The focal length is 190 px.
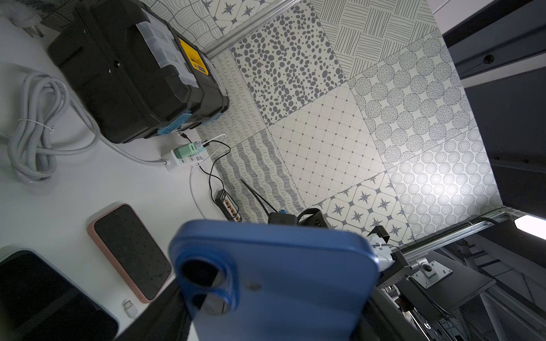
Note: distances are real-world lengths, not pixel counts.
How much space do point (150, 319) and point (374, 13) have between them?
2.981 ft

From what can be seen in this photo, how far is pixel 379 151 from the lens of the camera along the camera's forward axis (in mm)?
721

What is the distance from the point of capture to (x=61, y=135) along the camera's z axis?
0.29 metres

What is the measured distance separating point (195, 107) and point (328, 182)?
54.8cm

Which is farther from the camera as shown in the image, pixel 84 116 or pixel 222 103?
pixel 222 103

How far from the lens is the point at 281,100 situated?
2.417ft

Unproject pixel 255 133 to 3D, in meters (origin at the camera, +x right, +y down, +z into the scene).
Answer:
(-0.056, -0.122, 0.763)

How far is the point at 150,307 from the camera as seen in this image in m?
0.07

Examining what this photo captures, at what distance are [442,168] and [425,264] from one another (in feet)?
1.20

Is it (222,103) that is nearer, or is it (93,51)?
(93,51)

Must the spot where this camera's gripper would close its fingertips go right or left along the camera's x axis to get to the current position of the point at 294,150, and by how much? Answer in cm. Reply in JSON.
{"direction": "right", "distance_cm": 9.7}

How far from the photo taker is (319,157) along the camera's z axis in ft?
2.45

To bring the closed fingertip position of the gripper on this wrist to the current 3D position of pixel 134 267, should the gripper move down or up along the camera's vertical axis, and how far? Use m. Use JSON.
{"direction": "down", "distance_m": 0.094}

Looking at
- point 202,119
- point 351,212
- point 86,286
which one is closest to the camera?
point 86,286

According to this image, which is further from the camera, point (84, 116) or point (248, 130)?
point (248, 130)

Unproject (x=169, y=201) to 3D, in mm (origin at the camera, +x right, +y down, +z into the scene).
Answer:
(-229, 75, 439)

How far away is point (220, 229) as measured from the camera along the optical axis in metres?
0.06

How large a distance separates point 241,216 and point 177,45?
21.49 inches

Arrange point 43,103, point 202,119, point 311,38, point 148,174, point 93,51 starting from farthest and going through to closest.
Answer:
point 311,38 → point 202,119 → point 148,174 → point 93,51 → point 43,103

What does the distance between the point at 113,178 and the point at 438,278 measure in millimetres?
1021

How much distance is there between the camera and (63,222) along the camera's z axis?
246mm

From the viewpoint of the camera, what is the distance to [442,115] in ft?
2.24

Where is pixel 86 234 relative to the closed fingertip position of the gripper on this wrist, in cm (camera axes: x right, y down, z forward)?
(-25.2, 3.8, 16.7)

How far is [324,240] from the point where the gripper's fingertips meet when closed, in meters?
0.05

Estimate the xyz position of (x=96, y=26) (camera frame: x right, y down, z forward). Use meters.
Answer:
(-0.275, -0.209, 0.303)

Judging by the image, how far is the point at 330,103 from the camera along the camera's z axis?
2.354ft

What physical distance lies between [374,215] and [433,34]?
24.78 inches
